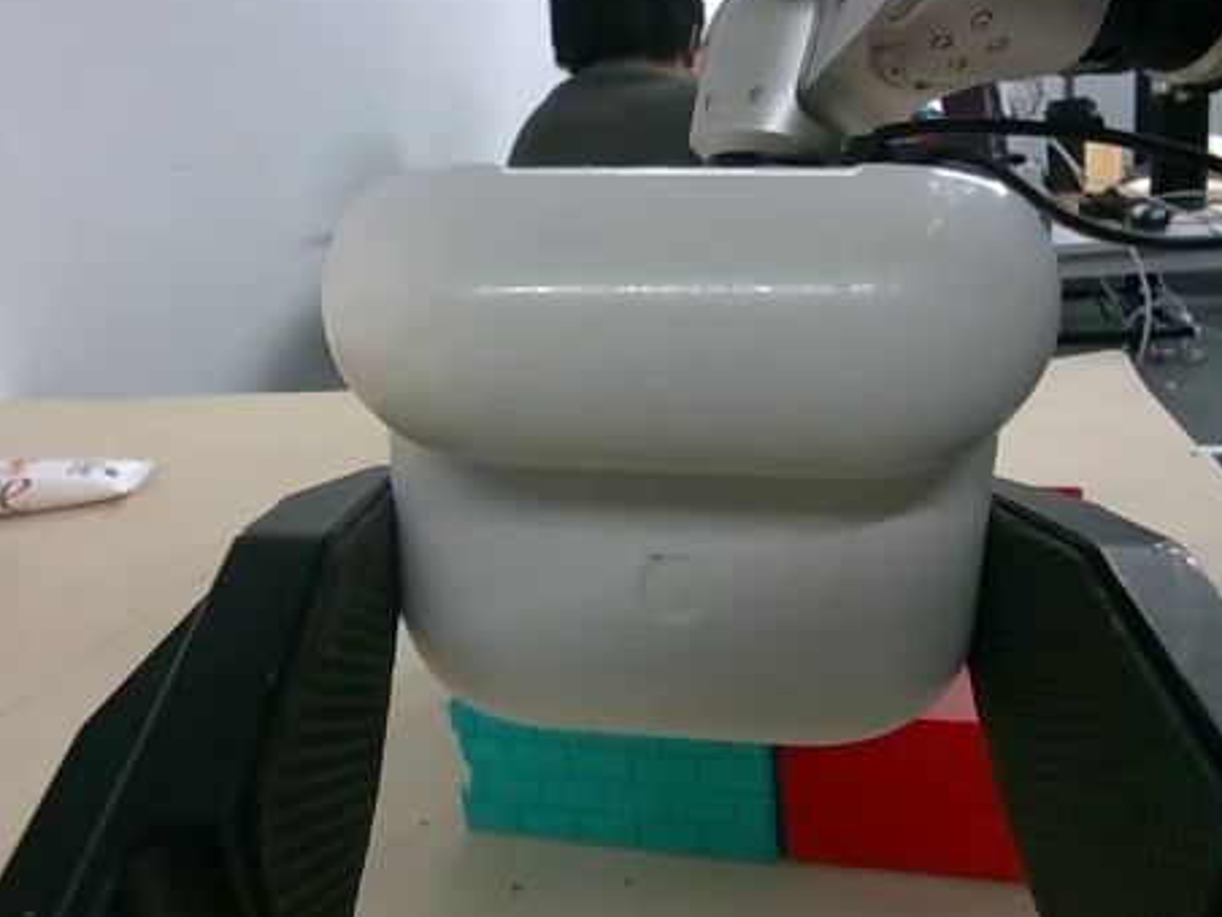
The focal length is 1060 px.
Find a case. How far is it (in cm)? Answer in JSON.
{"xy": [685, 463], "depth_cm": 7.9}
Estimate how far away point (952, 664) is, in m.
0.089
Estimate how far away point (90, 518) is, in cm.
57.9
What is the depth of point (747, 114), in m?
0.308
